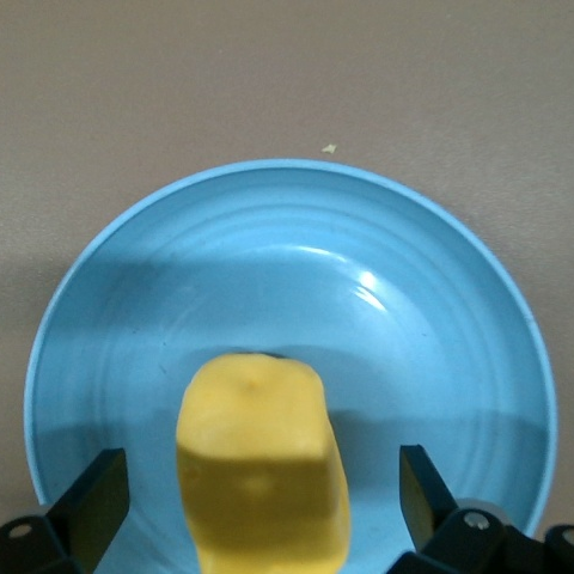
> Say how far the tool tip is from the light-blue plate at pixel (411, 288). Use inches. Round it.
3
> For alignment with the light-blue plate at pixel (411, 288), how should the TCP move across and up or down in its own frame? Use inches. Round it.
2 to the right and 2 up
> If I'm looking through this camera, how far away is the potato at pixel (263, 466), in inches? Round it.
6
